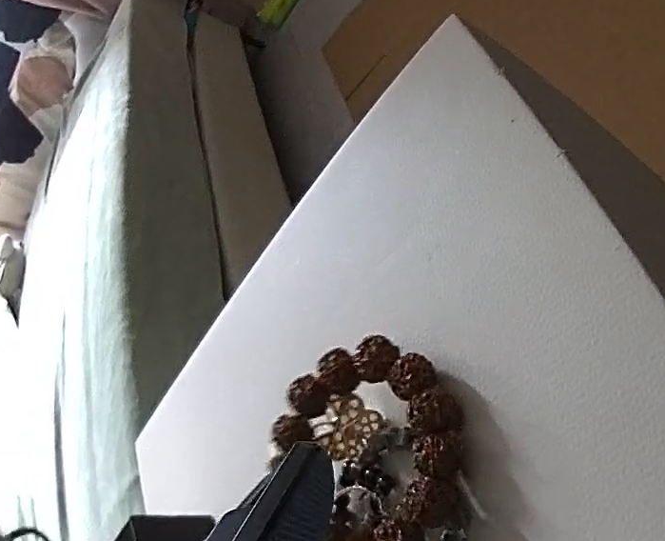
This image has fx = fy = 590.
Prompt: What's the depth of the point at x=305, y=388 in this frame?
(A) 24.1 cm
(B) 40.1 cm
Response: (A) 24.1 cm

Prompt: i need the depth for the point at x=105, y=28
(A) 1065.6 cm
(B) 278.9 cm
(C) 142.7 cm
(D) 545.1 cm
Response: (C) 142.7 cm

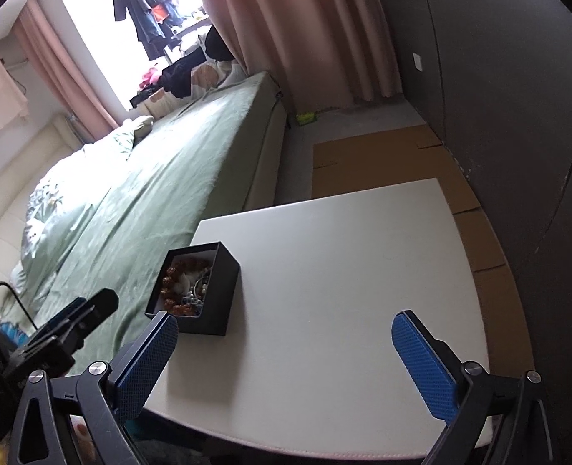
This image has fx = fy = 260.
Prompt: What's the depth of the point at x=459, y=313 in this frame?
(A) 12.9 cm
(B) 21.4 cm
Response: (B) 21.4 cm

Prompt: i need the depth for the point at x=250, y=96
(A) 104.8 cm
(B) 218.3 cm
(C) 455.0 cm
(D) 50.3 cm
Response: (A) 104.8 cm

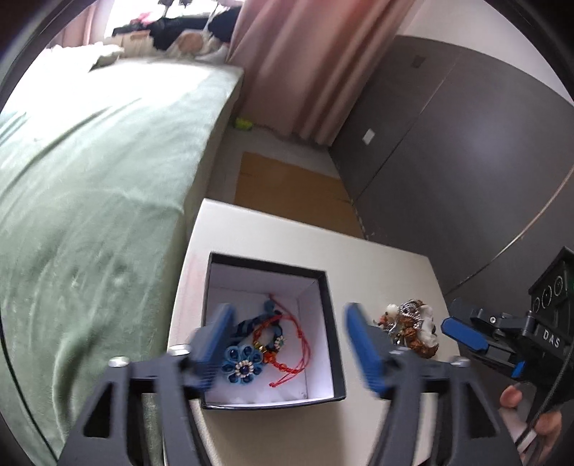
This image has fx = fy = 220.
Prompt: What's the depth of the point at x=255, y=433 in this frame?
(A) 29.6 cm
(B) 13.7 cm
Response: (B) 13.7 cm

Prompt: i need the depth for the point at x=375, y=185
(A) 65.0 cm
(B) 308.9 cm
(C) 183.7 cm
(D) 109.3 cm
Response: (D) 109.3 cm

